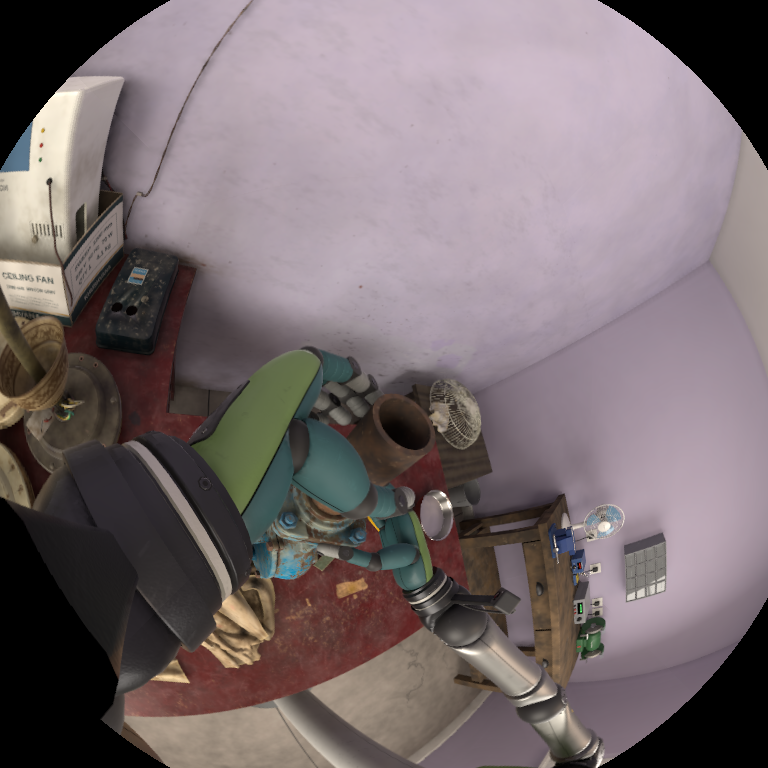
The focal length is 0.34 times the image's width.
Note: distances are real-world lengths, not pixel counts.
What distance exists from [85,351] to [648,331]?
2479mm

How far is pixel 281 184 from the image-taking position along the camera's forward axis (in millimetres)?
406

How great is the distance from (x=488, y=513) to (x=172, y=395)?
2.236 m

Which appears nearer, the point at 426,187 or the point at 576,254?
the point at 426,187

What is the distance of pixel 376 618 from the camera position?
1.472ft

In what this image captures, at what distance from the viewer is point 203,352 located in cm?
84.5

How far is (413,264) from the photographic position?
0.713 meters

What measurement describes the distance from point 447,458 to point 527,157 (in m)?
1.213

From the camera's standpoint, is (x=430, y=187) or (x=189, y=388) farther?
(x=189, y=388)

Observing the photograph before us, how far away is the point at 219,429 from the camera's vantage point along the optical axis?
0.250 feet

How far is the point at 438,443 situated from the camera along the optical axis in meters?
1.216

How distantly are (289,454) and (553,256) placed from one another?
1.027m

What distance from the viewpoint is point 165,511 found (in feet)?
0.130

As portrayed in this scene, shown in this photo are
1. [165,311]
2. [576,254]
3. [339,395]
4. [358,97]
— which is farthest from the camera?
[576,254]

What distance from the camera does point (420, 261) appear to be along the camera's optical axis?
0.706 meters

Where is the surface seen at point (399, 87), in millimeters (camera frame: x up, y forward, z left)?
(523, 253, -27)

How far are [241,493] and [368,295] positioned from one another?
0.803 metres

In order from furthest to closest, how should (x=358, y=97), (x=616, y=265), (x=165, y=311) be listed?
(x=616, y=265)
(x=165, y=311)
(x=358, y=97)

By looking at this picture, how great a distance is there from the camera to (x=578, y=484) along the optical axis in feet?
4.513

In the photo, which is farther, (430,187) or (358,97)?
(430,187)

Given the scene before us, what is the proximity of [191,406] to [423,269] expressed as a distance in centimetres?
115.1

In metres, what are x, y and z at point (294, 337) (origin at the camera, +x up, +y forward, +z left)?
(0.170, 0.921, 0.327)

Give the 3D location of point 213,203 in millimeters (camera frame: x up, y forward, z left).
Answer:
(382, 386, 361)
